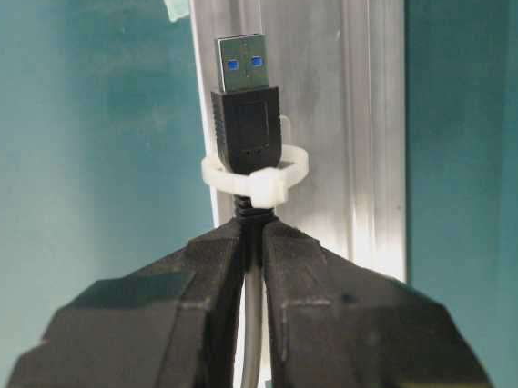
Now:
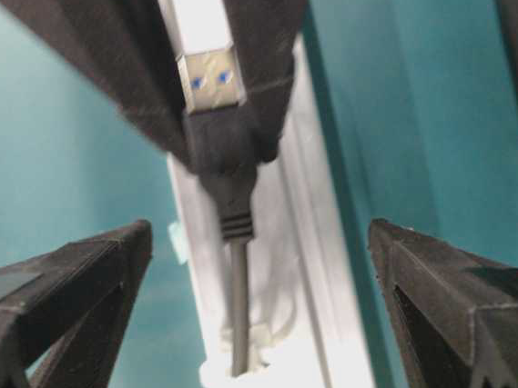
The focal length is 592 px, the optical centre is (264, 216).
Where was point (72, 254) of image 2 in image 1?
on the gripper
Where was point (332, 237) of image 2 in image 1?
[392, 17]
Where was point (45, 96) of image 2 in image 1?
out of view
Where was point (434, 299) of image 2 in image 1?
on the gripper
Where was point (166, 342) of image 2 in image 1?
[149, 129]
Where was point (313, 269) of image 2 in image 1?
[359, 57]
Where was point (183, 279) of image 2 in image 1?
[178, 50]
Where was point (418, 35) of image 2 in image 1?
out of view
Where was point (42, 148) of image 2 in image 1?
out of view
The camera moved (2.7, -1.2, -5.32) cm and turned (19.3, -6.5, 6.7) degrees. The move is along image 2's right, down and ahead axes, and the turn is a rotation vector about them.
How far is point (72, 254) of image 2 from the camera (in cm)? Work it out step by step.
Same point in image 1: it moves with the camera, so can't triangulate
Depth ≈ 11.2 cm
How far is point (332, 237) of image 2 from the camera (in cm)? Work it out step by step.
Same point in image 1: (392, 17)
Lens distortion: small
Corrected for the turn = (392, 17) rotated by (-19.3, 6.5, -6.7) degrees = (443, 204)
Parallax in x = 443 − 332 = 111 px
Pixels from centre = 443 − 264 = 179 px
Depth = (focal length × move right − pixels from centre × move ahead) ÷ parallax = (592 × 2.7 − 179 × (-5.32)) ÷ 111 = (1598.4 − (-952.28)) ÷ 111 = 2550.68 ÷ 111 = 23.0 cm
